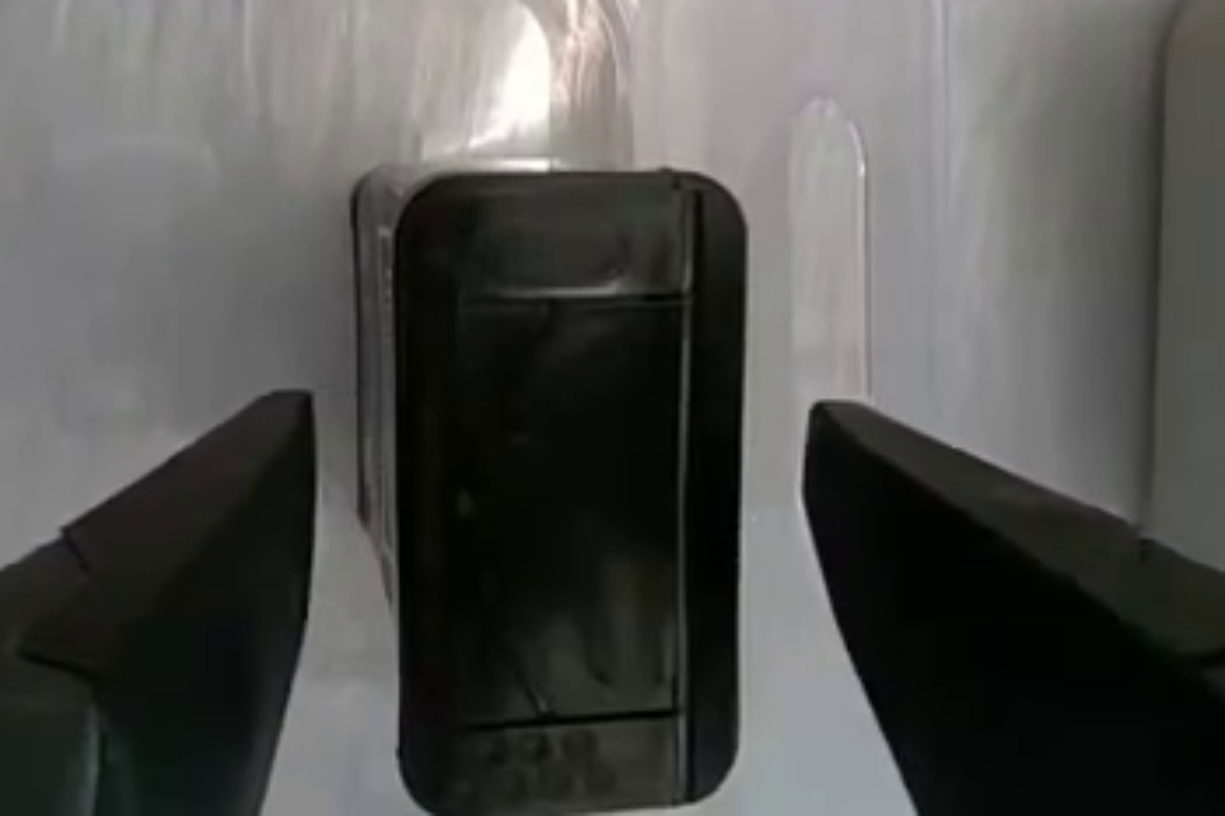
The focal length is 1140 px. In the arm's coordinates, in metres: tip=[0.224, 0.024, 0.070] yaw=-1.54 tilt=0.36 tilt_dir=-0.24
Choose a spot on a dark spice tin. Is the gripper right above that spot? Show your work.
Dark spice tin: pixel (561, 485)
Going straight down, the gripper lands at: (565, 441)
Offset right in the picture ~ -0.003 m
Offset up in the picture ~ -0.001 m
Picture right, in the arm's axes = (cos(yaw), sin(yaw)) = (cos(-1.54), sin(-1.54)) = (0.031, -1.000)
Picture up, in the arm's axes = (-sin(yaw), cos(yaw)) = (1.000, 0.031)
Move = offset right * picture right + offset up * picture up = -0.003 * (0.031, -1.000) + (-0.001) * (1.000, 0.031) = (-0.001, 0.003) m
New position = tip + move = (0.224, 0.024) + (-0.001, 0.003) = (0.223, 0.027) m
Length of the move = sqrt((-0.001)**2 + 0.003**2) = 0.003 m
Lined up (within 0.02 m)? 0.003 < 0.02, so yes
